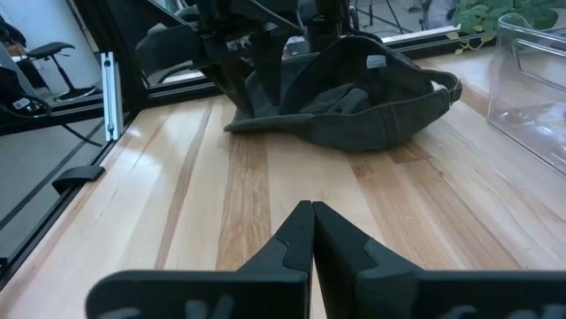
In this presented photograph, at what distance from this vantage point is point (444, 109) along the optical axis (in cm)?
28.4

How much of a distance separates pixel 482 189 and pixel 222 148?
28.6 cm

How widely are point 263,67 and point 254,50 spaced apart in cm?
2.0

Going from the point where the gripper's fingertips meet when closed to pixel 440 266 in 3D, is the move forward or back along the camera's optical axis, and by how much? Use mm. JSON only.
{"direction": "forward", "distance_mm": 88}

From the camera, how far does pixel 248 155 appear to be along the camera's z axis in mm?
350

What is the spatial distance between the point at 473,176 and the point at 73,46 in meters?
4.099

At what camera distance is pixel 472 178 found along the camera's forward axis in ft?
0.852

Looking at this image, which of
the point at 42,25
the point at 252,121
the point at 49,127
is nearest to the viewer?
the point at 252,121

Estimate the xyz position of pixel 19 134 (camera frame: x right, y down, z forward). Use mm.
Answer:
(-499, -50, 534)

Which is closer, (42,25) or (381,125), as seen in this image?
(381,125)

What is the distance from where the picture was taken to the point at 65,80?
10.609 feet

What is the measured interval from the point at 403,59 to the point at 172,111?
14.87 inches

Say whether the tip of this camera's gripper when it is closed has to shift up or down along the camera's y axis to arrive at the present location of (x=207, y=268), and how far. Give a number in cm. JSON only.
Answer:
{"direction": "down", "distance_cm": 6.7}

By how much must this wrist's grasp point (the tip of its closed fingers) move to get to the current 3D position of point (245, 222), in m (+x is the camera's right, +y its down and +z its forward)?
(-0.045, 0.037, 0.150)

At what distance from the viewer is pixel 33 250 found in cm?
27.2

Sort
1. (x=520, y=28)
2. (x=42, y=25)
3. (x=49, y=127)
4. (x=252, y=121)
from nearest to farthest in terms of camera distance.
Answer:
(x=520, y=28) < (x=252, y=121) < (x=49, y=127) < (x=42, y=25)

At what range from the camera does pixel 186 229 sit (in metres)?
0.263

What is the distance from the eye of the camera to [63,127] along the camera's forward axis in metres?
0.530

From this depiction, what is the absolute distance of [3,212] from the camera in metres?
0.334

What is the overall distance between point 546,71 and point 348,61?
0.743ft

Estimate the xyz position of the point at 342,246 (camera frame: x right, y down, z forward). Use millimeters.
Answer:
(14, 21, 69)

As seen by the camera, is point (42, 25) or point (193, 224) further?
point (42, 25)

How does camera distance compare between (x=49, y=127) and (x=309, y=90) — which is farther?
(x=49, y=127)

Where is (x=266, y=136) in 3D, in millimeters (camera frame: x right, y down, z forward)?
(-23, -32, 379)

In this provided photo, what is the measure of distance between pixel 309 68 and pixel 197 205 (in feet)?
0.828

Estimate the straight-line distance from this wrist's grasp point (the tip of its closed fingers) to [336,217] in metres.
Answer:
0.022

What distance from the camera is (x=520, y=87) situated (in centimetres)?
26.8
